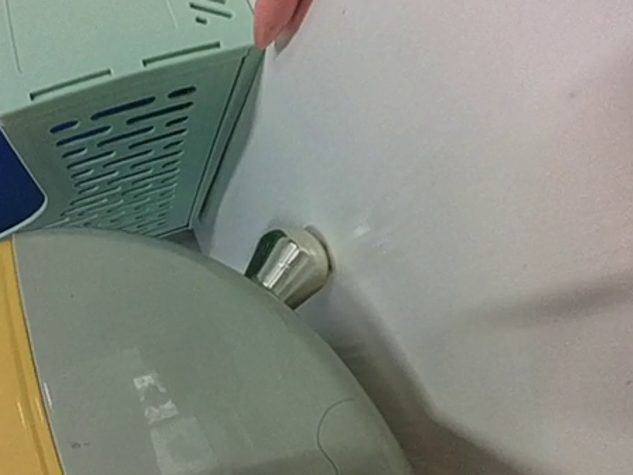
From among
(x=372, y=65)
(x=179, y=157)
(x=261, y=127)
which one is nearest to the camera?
(x=372, y=65)

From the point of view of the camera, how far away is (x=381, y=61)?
3.88 inches

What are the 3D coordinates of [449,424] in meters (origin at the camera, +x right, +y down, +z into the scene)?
(0.037, 0.050, 0.121)

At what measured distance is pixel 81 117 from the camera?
5.59 inches

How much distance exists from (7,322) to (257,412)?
0.253 ft

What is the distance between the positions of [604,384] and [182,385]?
9.4 centimetres

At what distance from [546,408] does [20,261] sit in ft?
0.483

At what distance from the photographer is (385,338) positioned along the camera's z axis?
0.469ft

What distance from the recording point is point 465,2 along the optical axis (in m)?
0.071

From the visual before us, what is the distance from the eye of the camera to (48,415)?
102 millimetres

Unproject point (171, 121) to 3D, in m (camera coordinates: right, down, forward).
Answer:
(-0.055, -0.045, 0.176)

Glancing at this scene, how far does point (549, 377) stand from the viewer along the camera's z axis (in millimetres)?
81

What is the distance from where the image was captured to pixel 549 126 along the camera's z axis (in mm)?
66

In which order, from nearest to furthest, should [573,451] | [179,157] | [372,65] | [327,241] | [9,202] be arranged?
[573,451] < [372,65] < [327,241] < [179,157] < [9,202]

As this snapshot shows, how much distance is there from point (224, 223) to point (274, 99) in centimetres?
14.5

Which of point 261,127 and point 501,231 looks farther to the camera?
point 261,127

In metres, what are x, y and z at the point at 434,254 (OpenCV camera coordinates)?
(0.027, 0.004, 0.106)

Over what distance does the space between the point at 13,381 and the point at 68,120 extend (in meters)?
0.085

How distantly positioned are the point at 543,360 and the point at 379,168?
0.191 ft

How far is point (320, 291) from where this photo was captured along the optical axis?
0.181m

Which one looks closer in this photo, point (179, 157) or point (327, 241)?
point (327, 241)

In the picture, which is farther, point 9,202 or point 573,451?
point 9,202

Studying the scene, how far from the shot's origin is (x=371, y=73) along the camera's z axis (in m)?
0.104
